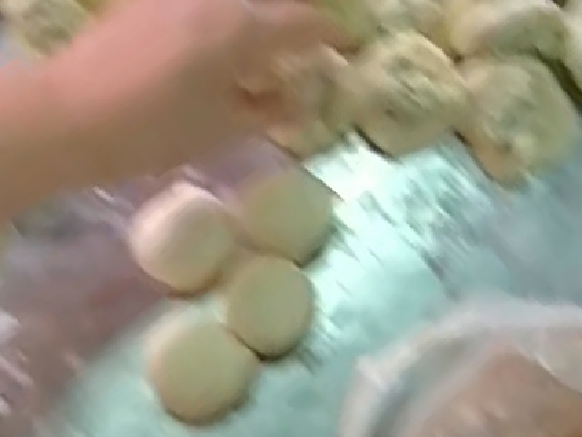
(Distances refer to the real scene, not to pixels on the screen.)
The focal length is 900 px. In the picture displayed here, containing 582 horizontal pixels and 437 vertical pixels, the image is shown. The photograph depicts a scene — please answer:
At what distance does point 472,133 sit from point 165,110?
0.169 meters

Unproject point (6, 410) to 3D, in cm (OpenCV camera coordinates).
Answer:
(-13.7, 9.3, 43.9)

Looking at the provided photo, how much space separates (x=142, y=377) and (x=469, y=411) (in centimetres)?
15.6

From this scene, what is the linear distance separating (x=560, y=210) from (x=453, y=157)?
6.0cm

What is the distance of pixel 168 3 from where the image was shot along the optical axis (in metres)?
0.372

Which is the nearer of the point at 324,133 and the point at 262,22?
the point at 262,22

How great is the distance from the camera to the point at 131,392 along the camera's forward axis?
0.427m

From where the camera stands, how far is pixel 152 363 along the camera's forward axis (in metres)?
0.420

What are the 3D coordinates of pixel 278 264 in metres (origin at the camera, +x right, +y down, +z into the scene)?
(-0.006, 0.022, 0.422)

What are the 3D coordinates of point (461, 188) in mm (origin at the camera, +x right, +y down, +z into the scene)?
(86, -15, 451)

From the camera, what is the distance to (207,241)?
42.6 cm

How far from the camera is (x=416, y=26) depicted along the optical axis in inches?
17.43

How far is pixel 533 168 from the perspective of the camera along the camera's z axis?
1.437ft

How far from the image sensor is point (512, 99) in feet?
1.412

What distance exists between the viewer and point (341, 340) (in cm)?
43.8

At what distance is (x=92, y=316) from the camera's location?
45.3 cm

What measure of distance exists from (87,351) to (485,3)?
0.259m

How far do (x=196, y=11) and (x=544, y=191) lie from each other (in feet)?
0.632

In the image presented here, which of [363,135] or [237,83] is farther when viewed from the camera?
[363,135]

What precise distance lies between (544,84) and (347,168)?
10.7 centimetres
